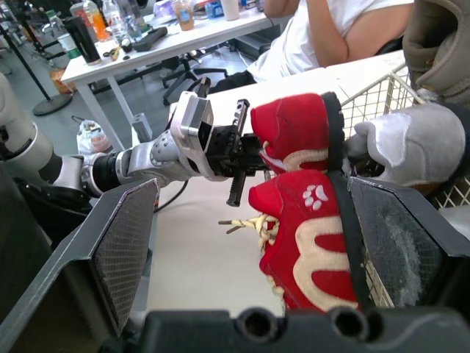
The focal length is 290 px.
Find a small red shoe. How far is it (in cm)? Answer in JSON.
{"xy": [297, 129], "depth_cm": 20.8}
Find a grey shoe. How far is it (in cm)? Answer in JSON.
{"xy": [436, 40], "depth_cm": 21.3}
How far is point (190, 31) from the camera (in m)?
1.331
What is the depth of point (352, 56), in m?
0.898
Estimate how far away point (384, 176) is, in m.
0.188
